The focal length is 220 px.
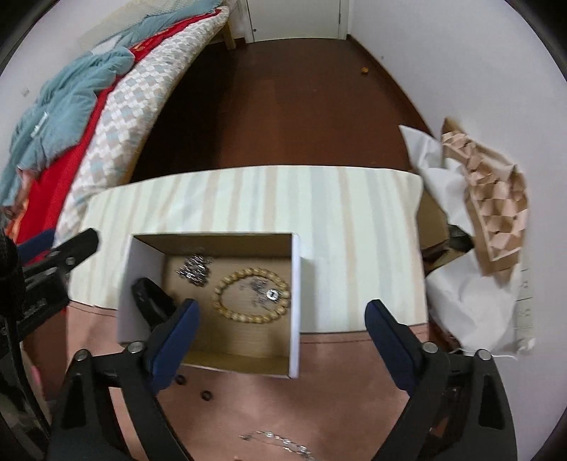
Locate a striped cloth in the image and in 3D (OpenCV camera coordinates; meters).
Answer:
(248, 199), at (-0.043, -0.055, 0.282)

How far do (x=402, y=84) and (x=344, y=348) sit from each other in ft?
4.582

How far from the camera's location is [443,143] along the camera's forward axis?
543 mm

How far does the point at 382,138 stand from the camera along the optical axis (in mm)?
871

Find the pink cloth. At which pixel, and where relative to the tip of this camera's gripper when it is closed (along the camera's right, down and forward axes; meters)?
(319, 390), offset (0.041, 0.129, 0.070)

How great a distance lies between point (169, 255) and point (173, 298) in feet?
0.187

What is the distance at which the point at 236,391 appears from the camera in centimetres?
20.4

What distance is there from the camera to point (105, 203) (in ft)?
1.006

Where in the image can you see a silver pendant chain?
(269,293)

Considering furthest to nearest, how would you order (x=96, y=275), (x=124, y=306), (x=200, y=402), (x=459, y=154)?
1. (x=459, y=154)
2. (x=96, y=275)
3. (x=200, y=402)
4. (x=124, y=306)

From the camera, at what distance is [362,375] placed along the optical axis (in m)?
0.200

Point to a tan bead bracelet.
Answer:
[252,294]

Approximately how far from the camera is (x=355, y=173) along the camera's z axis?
285 mm

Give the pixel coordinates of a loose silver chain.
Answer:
[276, 440]

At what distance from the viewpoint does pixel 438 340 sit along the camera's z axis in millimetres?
554

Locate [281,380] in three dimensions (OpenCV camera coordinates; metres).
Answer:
(0.000, 0.154, 0.206)

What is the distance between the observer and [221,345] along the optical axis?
0.728 feet

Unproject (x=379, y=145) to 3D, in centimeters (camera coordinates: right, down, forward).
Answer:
(44.4, -43.3, 85.6)

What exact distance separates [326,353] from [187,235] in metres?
0.191

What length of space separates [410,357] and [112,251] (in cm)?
38.3

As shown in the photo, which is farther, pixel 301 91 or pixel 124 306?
pixel 301 91

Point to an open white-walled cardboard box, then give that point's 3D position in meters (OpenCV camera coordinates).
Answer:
(296, 305), at (0.011, 0.050, 0.165)

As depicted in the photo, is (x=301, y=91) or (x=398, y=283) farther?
(x=301, y=91)
